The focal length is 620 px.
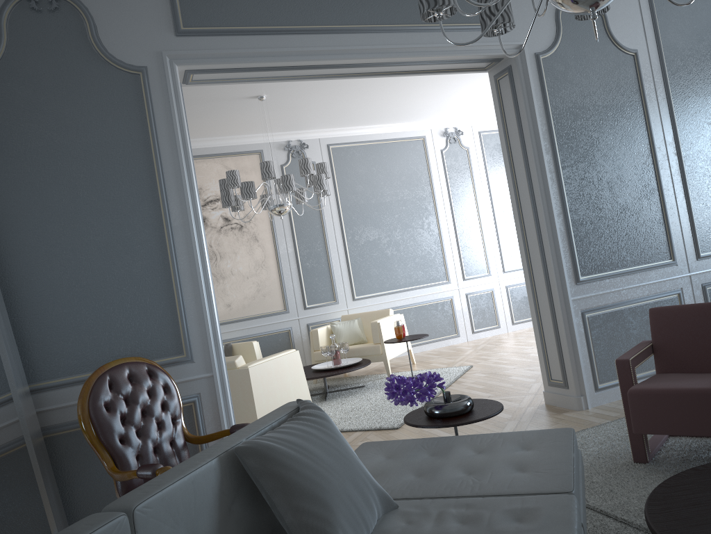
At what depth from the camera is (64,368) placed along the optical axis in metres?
2.75

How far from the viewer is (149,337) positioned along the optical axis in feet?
9.45

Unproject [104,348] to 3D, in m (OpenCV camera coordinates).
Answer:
(-1.15, 0.42, 2.81)

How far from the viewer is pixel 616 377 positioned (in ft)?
12.4

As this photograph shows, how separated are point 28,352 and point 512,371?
149 inches

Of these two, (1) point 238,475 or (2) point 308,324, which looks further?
(2) point 308,324

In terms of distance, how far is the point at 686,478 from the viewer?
1.87 m

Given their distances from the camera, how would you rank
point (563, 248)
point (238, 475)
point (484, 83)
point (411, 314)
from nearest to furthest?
point (238, 475) → point (563, 248) → point (484, 83) → point (411, 314)

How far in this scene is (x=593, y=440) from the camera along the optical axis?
10.1 feet

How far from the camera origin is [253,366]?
13.4 ft

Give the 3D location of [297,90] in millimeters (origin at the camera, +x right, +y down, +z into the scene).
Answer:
(-519, -1486, 5514)

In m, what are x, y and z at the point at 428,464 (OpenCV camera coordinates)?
(0.24, 0.68, 2.01)

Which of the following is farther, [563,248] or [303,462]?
[563,248]

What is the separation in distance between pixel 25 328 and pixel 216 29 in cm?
169

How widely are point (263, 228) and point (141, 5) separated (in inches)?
154

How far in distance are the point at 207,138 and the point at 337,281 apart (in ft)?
6.98

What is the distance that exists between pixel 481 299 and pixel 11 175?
590 cm

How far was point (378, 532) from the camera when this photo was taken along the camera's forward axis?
1532 mm

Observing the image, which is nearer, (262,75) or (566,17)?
(262,75)

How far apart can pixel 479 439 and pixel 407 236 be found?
17.4 feet

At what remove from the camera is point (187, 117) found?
5.77 m

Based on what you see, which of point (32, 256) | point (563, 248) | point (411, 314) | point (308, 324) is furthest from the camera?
point (411, 314)

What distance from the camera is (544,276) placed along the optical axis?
3.78m
